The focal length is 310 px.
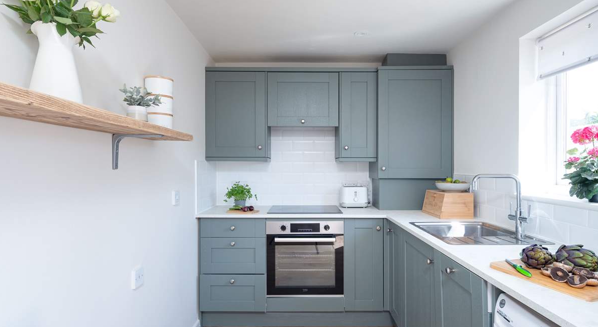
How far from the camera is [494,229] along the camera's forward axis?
2.10m

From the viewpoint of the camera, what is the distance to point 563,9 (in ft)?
5.36

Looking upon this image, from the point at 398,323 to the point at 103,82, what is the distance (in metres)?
2.53

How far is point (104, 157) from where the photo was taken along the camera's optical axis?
1371 mm

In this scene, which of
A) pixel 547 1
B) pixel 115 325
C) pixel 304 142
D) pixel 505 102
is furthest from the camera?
pixel 304 142

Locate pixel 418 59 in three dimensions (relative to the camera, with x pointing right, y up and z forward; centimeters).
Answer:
(111, 96, 291)

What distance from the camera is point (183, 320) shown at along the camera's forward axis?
2324 mm

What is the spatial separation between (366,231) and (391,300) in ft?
1.97

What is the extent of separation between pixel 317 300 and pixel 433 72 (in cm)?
224

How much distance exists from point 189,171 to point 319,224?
1.14 metres

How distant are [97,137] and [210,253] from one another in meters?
1.60

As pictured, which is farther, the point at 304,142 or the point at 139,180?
the point at 304,142

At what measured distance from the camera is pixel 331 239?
2.63 meters

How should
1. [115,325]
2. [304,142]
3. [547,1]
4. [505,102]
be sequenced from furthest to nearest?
[304,142] → [505,102] → [547,1] → [115,325]

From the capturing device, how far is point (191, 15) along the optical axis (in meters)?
2.20

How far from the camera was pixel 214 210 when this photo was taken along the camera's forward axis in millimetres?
2891

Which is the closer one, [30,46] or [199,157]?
[30,46]

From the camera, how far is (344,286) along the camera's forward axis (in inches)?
104

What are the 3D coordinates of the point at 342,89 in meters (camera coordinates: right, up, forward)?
(0.40, 0.67, 2.87)

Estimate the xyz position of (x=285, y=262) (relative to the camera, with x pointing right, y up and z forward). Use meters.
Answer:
(-0.11, -0.84, 2.65)

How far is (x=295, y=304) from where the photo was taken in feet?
8.67

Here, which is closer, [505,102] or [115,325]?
[115,325]

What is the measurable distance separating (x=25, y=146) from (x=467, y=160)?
2740 millimetres
